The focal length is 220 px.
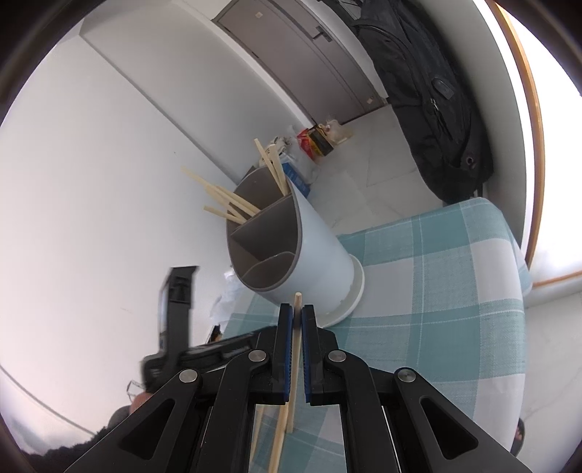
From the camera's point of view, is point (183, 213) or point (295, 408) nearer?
point (295, 408)

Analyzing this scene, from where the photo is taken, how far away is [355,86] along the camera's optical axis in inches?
70.26

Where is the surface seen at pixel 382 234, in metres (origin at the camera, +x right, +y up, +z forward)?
(0.120, 0.025, 0.304)

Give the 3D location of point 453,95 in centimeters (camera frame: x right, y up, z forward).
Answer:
(24.3, 24.3, 22.0)

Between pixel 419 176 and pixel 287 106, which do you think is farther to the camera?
pixel 287 106

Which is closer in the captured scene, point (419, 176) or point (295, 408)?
point (295, 408)

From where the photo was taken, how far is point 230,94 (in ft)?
4.95

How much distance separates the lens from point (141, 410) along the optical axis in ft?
0.14

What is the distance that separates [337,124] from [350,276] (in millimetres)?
1946

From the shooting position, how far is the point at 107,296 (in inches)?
28.56

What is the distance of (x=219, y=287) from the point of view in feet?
3.90

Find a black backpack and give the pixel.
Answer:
(433, 102)

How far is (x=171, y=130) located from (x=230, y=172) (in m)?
0.52

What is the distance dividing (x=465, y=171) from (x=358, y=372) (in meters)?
0.39

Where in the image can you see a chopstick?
[295,349]

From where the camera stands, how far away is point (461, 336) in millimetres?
153

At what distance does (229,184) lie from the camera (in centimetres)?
136.6

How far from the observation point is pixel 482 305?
15.2cm

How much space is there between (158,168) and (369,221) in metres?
1.14
